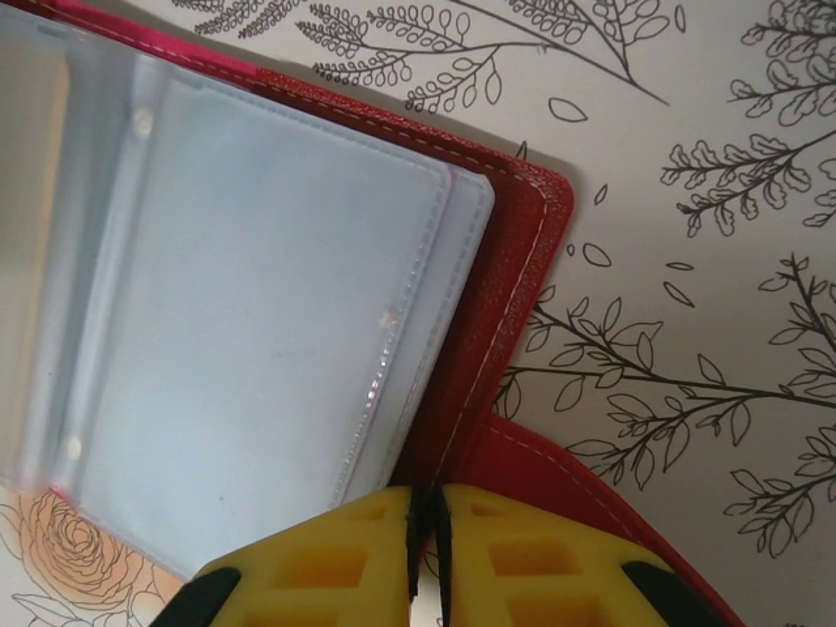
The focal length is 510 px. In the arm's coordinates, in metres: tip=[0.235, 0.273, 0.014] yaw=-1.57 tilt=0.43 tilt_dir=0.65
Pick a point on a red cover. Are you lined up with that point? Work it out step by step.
Red cover: pixel (460, 443)
Spot straight below the gripper: (428, 507)
Gap right in the image ≈ 0.006 m
Gap up in the image ≈ 0.012 m
Image right, in the arm's axes = (cos(yaw), sin(yaw)) = (cos(-1.57), sin(-1.57)) = (0.001, -1.000)
Image up, in the arm's axes = (-sin(yaw), cos(yaw)) = (1.000, 0.001)
Move = gap right × image right + gap up × image up = 0.006 × (0.001, -1.000) + 0.012 × (1.000, 0.001) = (0.012, -0.006) m
New position = tip + move = (0.235, 0.273) + (0.012, -0.006) = (0.247, 0.267) m
Distance to move = √(0.012² + (-0.006)²) = 0.013 m
Lined up (within 0.02 m)? 0.013 < 0.02, so yes
